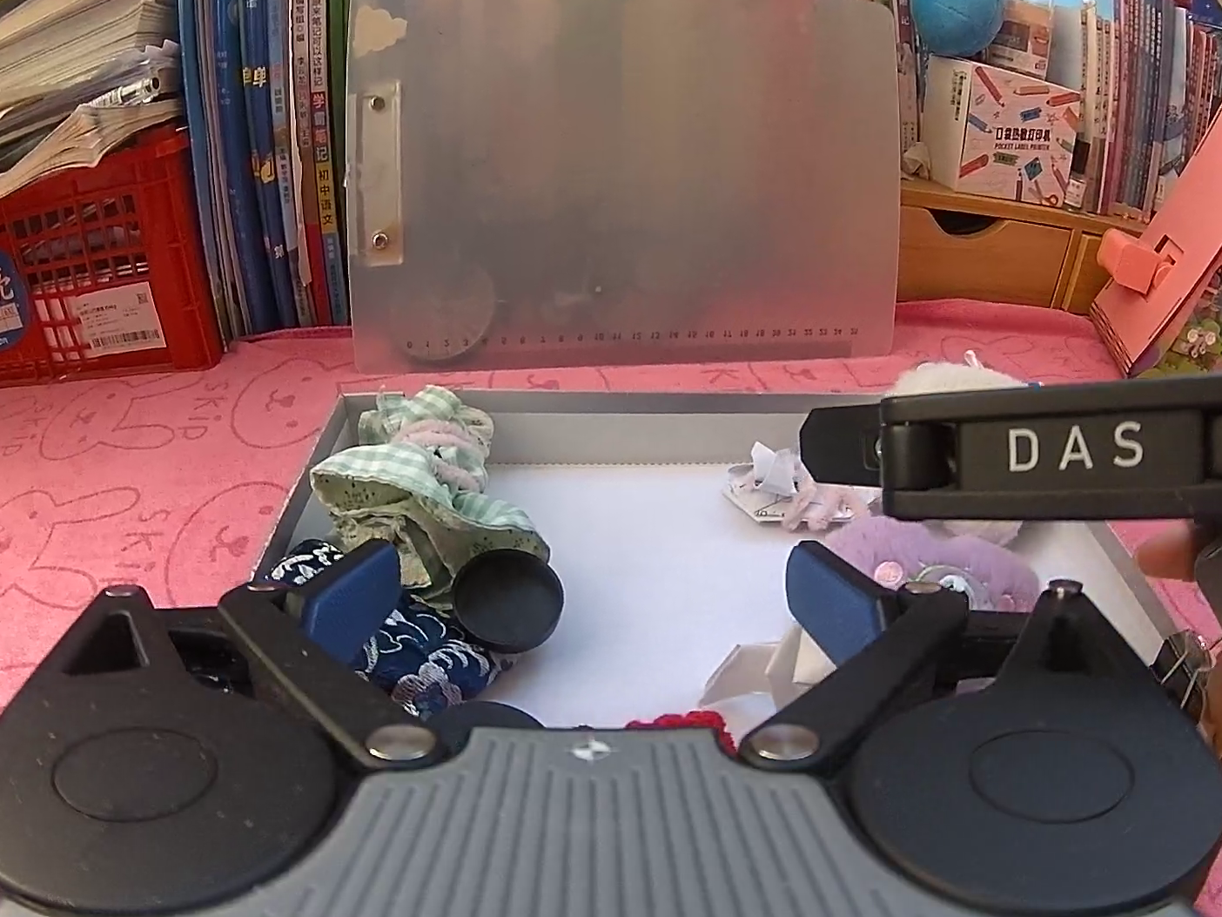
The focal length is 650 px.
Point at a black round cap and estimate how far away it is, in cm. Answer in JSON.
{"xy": [508, 602], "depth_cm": 18.3}
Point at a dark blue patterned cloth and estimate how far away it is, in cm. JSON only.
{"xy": [422, 656], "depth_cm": 15.6}
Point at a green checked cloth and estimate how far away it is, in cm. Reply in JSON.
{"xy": [422, 493], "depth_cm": 17.2}
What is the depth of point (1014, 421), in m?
0.092
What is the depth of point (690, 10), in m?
0.309
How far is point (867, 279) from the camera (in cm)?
35.6
